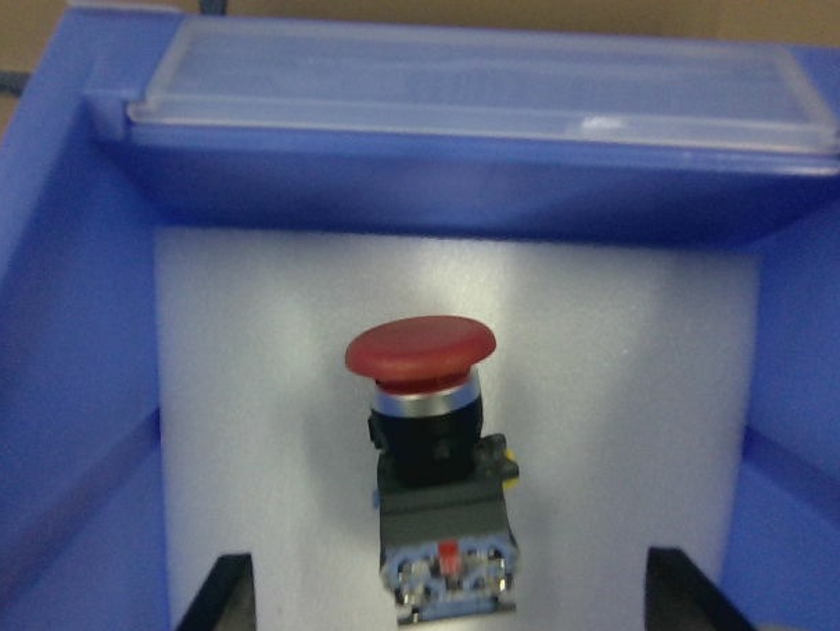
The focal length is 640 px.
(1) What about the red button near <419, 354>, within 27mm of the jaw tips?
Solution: no
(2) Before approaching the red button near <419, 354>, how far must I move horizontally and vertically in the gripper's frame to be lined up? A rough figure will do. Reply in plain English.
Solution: The in-plane displacement from the gripper axis to the red button near <419, 354> amounts to 7mm left and 52mm up.
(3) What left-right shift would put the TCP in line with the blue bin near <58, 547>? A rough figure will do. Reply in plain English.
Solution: The left/right gap between the gripper fingers and the blue bin near <58, 547> measures 83mm left.
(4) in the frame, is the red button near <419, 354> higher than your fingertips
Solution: Yes.
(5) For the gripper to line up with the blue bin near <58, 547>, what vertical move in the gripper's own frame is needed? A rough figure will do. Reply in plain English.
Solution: The up/down move of the end effector in its own frame that lines it up with the blue bin near <58, 547> is 15mm up.
